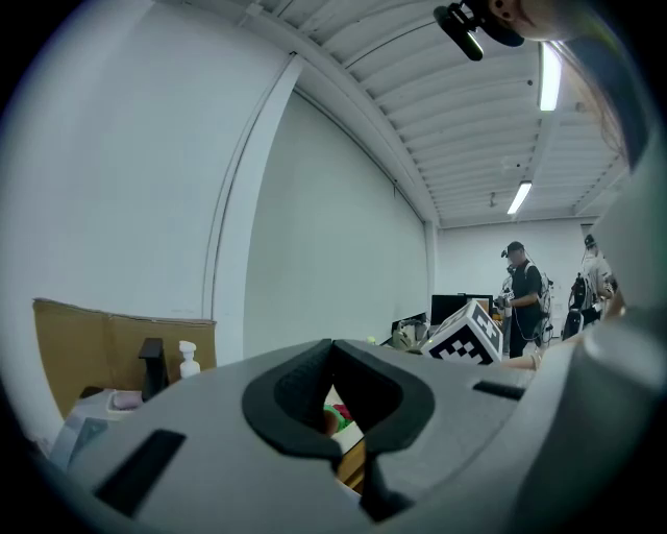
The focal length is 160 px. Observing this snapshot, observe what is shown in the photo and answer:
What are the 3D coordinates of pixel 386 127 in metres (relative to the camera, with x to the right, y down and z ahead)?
(0.607, -1.559, 1.408)

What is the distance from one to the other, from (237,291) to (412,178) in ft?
9.000

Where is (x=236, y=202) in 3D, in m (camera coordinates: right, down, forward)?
(-0.317, -0.201, 0.448)

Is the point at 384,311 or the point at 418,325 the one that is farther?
the point at 418,325

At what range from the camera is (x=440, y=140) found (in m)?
1.532

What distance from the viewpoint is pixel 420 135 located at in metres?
1.556

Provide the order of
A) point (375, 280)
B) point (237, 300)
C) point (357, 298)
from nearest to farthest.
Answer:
point (237, 300)
point (357, 298)
point (375, 280)

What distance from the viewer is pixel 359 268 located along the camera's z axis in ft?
4.285

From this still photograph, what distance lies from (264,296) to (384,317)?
1344 millimetres

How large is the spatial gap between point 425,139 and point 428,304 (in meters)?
3.142

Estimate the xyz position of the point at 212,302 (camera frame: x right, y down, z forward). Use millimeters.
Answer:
(-361, 117, 395)

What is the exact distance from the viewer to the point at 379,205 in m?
1.687

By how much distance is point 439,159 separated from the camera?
188.6 cm

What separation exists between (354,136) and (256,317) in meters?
1.837

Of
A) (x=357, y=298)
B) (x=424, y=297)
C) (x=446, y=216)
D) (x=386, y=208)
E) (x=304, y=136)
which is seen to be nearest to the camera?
(x=304, y=136)

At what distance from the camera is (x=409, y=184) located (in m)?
2.213

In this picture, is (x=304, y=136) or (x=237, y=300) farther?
(x=304, y=136)

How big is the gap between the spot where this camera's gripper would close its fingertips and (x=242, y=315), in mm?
466

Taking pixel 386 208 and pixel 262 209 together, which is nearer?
pixel 262 209

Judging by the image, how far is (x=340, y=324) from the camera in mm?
1103

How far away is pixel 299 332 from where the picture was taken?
2.761 feet

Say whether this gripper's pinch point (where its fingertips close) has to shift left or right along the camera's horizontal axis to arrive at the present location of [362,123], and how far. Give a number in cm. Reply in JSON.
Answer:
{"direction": "right", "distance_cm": 28.6}

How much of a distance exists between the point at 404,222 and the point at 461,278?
2.654 meters

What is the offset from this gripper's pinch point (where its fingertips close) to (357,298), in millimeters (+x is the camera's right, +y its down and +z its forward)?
(200, 237, 1169)

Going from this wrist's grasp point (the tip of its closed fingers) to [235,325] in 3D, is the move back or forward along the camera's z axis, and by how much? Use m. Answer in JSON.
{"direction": "forward", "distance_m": 0.319}

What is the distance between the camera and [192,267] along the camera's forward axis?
36.9 cm

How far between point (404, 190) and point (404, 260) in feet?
3.991
